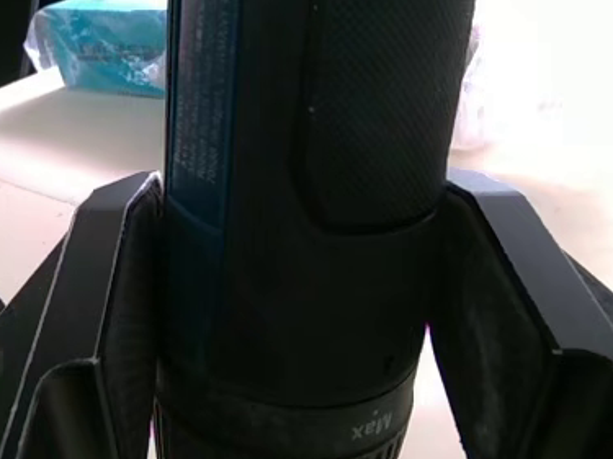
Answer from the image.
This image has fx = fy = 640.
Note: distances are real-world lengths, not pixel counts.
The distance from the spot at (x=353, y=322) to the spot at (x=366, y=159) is 0.020m.
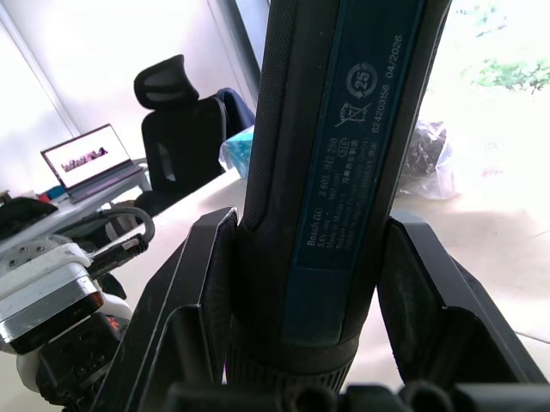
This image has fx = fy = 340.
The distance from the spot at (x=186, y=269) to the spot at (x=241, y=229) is 0.018m.
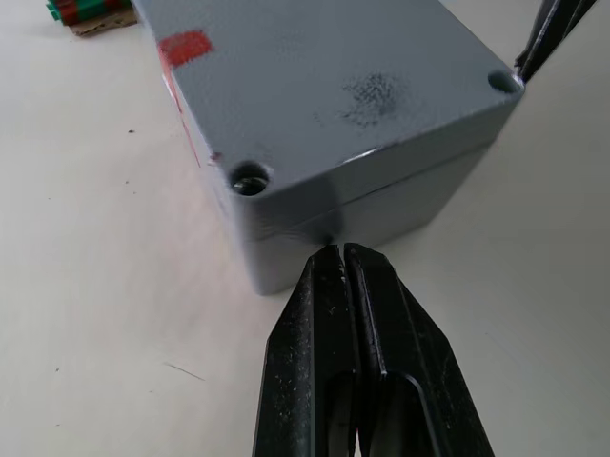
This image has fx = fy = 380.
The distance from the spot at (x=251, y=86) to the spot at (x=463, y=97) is 0.044m.
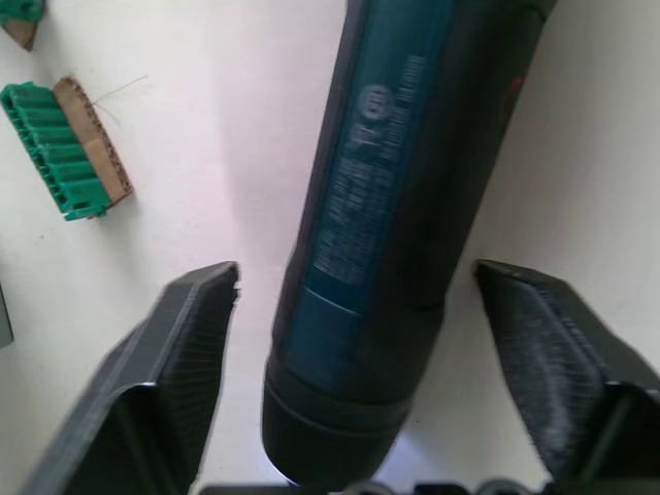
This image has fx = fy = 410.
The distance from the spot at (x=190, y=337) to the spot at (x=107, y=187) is 0.104m.
